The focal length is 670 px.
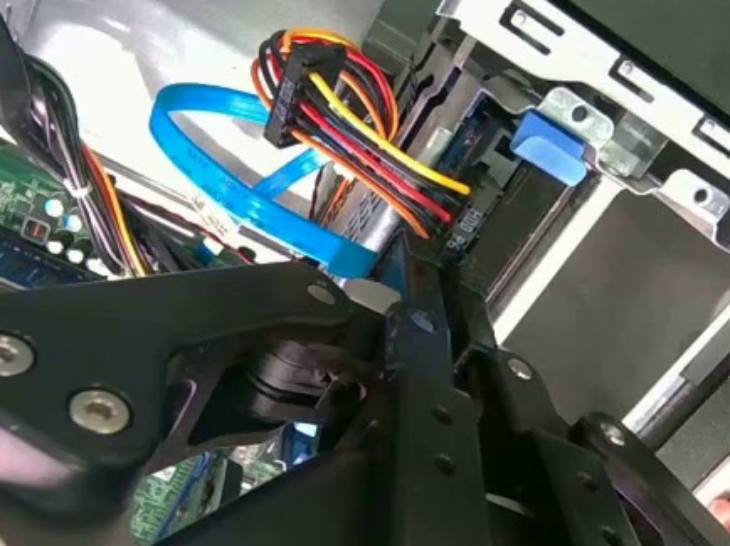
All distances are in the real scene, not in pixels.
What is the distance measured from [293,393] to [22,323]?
4.8 cm

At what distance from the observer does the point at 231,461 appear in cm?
33.7

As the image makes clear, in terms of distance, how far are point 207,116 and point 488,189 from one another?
18.4cm

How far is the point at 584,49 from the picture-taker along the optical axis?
12.9 centimetres

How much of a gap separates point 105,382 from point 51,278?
24.5 cm

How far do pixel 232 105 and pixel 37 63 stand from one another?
8.7cm

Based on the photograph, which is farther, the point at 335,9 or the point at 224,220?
the point at 335,9

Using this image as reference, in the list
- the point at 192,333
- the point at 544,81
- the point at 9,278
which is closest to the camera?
the point at 192,333

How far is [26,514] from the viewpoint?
0.222 feet

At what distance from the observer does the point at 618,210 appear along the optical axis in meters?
0.260

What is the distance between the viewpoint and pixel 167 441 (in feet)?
0.313

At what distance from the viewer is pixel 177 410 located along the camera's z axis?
9.5cm

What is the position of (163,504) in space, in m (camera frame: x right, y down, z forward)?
(-0.116, 0.134, 0.377)

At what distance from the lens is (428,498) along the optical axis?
0.075 metres

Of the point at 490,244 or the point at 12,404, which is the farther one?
the point at 490,244

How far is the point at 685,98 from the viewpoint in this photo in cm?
13.3

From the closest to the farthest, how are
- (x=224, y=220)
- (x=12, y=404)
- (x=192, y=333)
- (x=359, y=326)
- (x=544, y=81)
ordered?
(x=12, y=404) → (x=192, y=333) → (x=359, y=326) → (x=544, y=81) → (x=224, y=220)

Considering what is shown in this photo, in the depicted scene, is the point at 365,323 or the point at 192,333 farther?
the point at 365,323

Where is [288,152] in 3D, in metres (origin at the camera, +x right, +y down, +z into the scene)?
(-0.035, -0.055, 0.308)

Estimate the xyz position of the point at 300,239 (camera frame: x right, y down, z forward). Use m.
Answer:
(-0.016, -0.008, 0.166)

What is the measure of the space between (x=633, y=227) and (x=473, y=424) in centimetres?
17.5

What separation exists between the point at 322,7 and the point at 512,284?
6.78 inches

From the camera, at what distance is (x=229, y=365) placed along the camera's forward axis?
0.329ft
